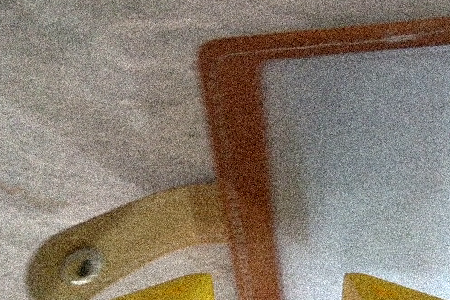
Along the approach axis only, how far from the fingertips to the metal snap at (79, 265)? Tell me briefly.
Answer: Approx. 2.5 cm.
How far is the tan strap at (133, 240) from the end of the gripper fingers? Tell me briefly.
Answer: Approximately 5.4 cm.
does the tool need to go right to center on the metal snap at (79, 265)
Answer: No
